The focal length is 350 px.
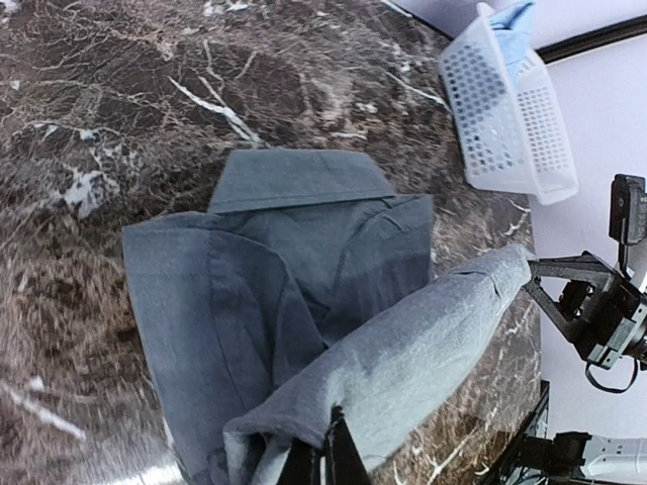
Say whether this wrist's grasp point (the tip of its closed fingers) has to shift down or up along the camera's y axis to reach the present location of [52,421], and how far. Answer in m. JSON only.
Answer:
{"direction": "down", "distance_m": 0.046}

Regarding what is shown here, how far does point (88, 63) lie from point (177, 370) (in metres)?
0.20

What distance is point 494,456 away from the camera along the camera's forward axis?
0.45 m

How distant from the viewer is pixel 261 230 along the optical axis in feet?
0.75

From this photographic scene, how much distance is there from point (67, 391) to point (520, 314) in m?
0.61

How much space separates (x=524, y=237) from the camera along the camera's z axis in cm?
55.3

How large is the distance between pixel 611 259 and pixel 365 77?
61.7 centimetres

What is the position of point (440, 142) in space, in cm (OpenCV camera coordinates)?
(15.3, -12.3, 39.4)

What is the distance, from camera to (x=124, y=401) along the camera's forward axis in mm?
167

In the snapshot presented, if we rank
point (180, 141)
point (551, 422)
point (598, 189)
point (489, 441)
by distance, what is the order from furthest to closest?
point (551, 422), point (598, 189), point (489, 441), point (180, 141)

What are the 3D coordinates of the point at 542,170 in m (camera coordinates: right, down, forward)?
(0.436, -0.141, 0.557)

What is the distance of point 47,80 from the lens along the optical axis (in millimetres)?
150

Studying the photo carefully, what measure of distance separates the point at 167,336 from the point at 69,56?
0.612ft

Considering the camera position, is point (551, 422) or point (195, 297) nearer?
point (195, 297)

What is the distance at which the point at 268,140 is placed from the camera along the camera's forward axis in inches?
9.65

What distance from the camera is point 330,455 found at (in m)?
0.07

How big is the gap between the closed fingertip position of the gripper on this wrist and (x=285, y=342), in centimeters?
11.4

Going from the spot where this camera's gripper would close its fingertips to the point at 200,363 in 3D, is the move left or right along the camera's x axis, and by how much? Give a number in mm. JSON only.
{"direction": "left", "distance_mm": 67}

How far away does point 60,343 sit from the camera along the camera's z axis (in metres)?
0.15

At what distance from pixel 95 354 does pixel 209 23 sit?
24.1 cm

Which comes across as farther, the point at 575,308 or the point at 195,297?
the point at 575,308

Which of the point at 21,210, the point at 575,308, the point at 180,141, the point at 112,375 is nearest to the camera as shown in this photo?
the point at 21,210

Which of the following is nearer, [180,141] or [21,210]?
[21,210]

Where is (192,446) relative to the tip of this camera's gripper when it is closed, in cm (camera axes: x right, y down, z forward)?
(-7.4, 6.5, 7.9)

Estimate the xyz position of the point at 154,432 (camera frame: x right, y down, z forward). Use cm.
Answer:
(-9.8, 11.5, 17.4)

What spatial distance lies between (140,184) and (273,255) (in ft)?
0.32

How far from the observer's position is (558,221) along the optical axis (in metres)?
0.61
